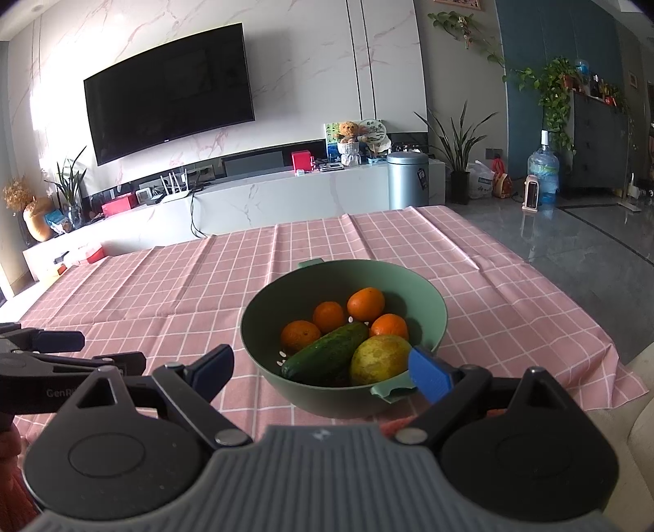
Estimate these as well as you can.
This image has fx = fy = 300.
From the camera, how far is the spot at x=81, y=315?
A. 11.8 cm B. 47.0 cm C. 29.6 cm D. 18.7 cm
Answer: B.
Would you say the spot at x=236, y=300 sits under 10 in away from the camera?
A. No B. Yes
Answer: A.
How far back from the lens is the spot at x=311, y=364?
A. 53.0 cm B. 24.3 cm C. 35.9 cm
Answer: B.
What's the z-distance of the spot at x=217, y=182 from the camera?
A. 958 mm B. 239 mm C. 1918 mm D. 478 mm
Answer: C.
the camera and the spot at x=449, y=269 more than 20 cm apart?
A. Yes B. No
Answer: A.
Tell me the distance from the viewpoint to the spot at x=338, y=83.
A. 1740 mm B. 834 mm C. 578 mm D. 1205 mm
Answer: A.
